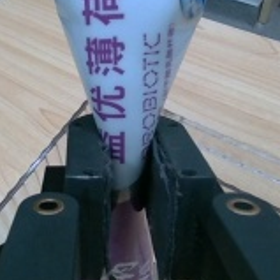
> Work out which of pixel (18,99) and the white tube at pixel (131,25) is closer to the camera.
white tube at pixel (131,25)
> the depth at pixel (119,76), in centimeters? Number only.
7.8
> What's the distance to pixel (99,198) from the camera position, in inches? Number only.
3.0
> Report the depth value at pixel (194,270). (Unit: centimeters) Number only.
8.3
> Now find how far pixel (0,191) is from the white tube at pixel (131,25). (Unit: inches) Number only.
8.2
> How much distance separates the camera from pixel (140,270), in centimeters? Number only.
10.0
